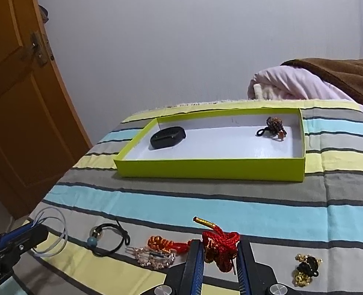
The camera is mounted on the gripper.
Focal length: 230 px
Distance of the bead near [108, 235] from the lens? Relative to the camera, the bead near [108, 235] sits at a depth of 260 millimeters.
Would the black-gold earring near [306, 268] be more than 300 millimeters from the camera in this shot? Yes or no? No.
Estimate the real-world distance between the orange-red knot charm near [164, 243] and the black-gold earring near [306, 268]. The real-world distance between the orange-red knot charm near [164, 243] and the black-gold earring near [306, 268] is approximately 136 millimeters.
